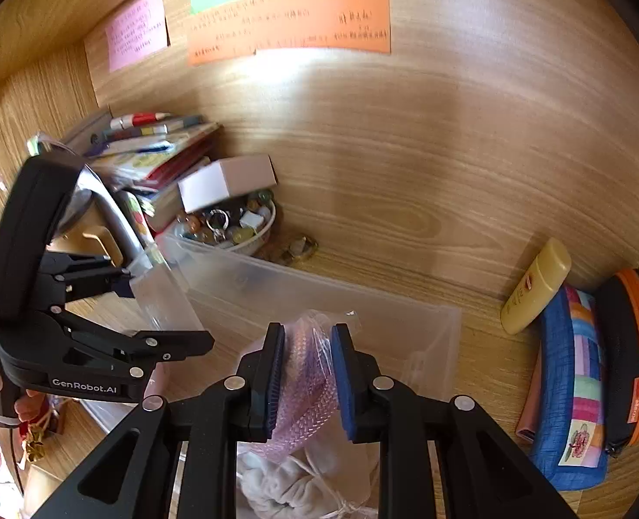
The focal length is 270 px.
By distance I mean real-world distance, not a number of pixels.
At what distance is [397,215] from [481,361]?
0.16 m

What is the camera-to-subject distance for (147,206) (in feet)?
0.74

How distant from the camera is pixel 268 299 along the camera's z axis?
0.738ft

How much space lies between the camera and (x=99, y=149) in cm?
24.4

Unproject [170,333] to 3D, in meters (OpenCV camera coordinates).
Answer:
(-0.088, 0.044, 0.139)

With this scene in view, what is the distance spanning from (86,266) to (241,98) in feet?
0.70

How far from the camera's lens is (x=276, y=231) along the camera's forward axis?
0.32 meters

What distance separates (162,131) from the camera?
226 mm

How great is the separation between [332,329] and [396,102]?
0.18m

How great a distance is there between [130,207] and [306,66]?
22.6cm

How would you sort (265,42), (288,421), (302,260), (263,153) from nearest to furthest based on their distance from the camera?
(288,421)
(265,42)
(263,153)
(302,260)

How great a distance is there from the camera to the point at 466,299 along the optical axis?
25.3cm

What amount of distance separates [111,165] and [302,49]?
0.22 meters

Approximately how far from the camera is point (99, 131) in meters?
0.28

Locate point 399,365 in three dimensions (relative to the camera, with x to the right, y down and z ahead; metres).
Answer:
(0.068, 0.088, 0.205)

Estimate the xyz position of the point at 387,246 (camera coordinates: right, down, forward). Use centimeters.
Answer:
(7.2, -1.4, 27.8)

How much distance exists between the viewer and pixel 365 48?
0.519 ft

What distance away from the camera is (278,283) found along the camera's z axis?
0.20 meters

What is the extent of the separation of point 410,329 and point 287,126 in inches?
8.21

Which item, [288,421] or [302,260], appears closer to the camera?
[288,421]

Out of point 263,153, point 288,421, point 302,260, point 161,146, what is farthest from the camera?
point 302,260

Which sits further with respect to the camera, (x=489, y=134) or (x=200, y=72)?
(x=200, y=72)

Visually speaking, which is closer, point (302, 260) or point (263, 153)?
point (263, 153)
